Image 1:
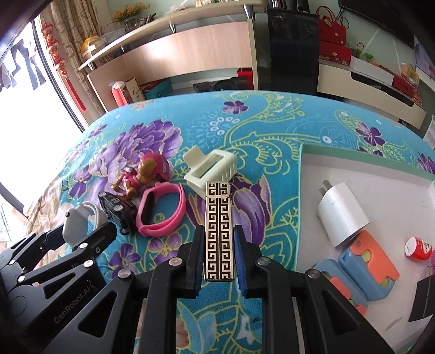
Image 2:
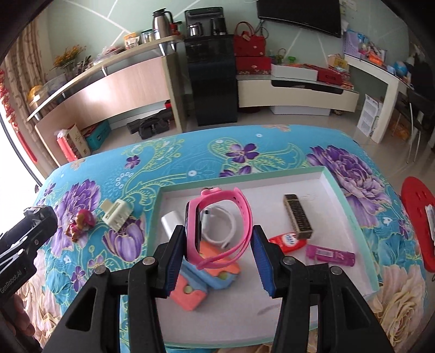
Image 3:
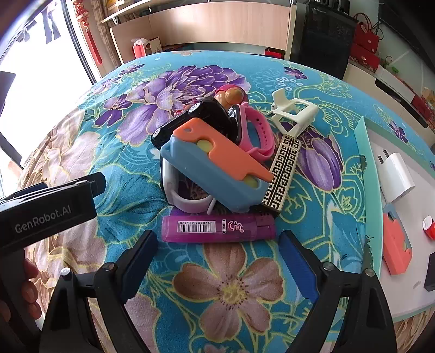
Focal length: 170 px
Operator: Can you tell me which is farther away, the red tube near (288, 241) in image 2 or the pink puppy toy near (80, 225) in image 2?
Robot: the pink puppy toy
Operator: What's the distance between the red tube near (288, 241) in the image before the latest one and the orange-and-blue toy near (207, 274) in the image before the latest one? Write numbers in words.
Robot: four inches
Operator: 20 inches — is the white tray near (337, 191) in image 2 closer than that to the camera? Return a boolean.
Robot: true
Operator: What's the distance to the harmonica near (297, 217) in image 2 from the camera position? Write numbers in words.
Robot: eight inches
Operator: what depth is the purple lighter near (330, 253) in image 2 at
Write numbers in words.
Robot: seven inches
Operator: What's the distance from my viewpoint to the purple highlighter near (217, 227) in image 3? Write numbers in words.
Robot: four inches
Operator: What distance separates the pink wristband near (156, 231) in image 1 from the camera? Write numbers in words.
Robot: six inches
